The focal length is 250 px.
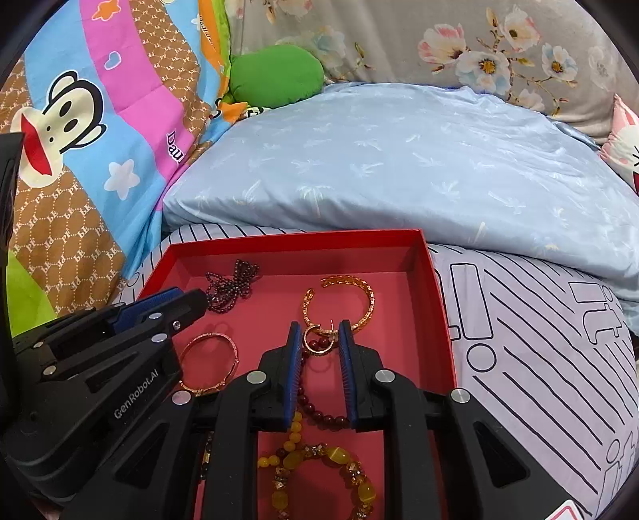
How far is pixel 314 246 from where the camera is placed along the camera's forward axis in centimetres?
20.2

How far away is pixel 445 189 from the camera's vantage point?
0.24 meters

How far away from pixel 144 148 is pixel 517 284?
526 millimetres

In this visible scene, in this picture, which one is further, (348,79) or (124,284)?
(348,79)

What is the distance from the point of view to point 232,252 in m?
0.22

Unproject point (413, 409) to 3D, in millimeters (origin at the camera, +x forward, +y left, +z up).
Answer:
(60, -27, -41)

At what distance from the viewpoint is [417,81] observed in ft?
2.18

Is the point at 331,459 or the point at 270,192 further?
the point at 270,192

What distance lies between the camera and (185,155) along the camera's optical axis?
396 millimetres

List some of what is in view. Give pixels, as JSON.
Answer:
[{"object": "gold chain-link bangle", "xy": [340, 301]}, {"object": "dark red bead bracelet", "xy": [320, 408]}, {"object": "striped bed sheet", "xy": [539, 340]}]

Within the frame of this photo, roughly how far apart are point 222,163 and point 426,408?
1.404 ft

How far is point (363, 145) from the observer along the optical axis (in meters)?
0.34

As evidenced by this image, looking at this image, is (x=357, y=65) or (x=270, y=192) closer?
(x=270, y=192)

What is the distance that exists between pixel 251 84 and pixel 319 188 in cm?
64.8

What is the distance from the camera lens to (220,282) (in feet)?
0.73

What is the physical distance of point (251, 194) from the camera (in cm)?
28.4

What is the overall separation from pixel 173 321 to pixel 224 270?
0.429 feet

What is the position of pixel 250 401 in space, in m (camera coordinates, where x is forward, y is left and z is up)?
(0.066, 0.022, -0.041)
